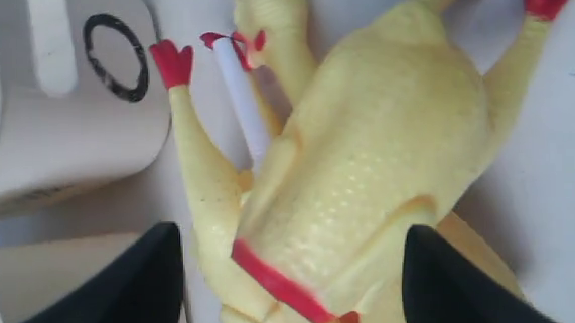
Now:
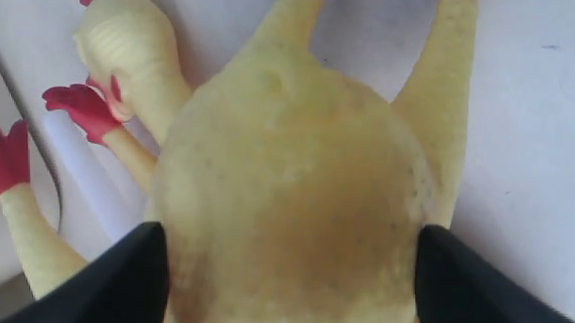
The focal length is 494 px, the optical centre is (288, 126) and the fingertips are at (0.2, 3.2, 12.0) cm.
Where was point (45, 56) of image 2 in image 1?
[195, 16]
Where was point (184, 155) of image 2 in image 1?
[345, 55]
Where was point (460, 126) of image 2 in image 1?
[516, 99]
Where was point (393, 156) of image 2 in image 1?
[469, 77]
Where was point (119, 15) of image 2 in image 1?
out of view
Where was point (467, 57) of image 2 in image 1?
[532, 63]
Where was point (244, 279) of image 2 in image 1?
[366, 115]
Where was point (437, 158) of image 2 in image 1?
[495, 111]
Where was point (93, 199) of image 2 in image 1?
[238, 102]
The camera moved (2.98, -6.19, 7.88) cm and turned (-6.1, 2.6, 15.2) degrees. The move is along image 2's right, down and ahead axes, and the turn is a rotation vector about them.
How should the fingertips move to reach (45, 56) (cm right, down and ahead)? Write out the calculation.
Same point in image 1: (195, 16)
Lens distortion: small
With the camera's turn undone = (195, 16) rotated by (6.1, -2.6, -15.2) degrees = (135, -9)
Parallax in x = 135 - 45 = 90 px
Pixels from centre = 135 - 288 = -153 px
Depth = (focal length * move right - pixels from centre * move ahead) / parallax = (494 * 2.98 - (-153) * 7.88) / 90 = (1472.12 - (-1205.64)) / 90 = 2677.76 / 90 = 29.8 cm
Right of the camera ≈ -14.5 cm
Down from the camera ≈ -4.1 cm
Offset = (right, down, depth) - fingertips = (-14.5, -4.1, 29.8) - (0.2, 3.2, 12.0) = (-14.7, -7.3, 17.8) cm
Between the fingers? no
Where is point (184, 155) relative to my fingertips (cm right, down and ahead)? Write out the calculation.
Same point in image 1: (345, 55)
Lens distortion: small
With the camera's turn undone = (345, 55) rotated by (6.1, -2.6, -15.2) degrees = (296, -9)
Parallax in y = -9 - 155 = -164 px
Pixels from centre = -9 - 126 = -135 px
Depth = (focal length * move down - pixels from centre * move ahead) / parallax = (494 * (-6.19) - (-135) * 7.88) / (-164) = (-3057.86 - (-1063.8)) / (-164) = -1994.06 / (-164) = 12.2 cm
Right of the camera = (x - centre x) * depth / focal length = (184 - 288) * 12.2 / 494 = -2.6 cm
Down from the camera = (y - centre y) * depth / focal length = (155 - 126) * 12.2 / 494 = 0.7 cm
Offset = (right, down, depth) - fingertips = (-2.6, 0.7, 12.2) - (0.2, 3.2, 12.0) = (-2.8, -2.5, 0.2) cm
Between the fingers? no
